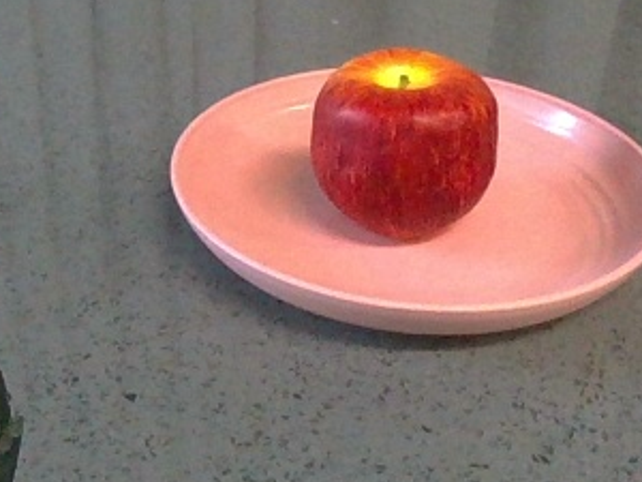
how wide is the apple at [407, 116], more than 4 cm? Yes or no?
Yes
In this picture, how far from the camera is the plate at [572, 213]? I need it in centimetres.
35.1 cm
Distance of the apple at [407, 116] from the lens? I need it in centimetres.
29.8 cm
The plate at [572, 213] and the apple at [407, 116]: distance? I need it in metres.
0.099 m
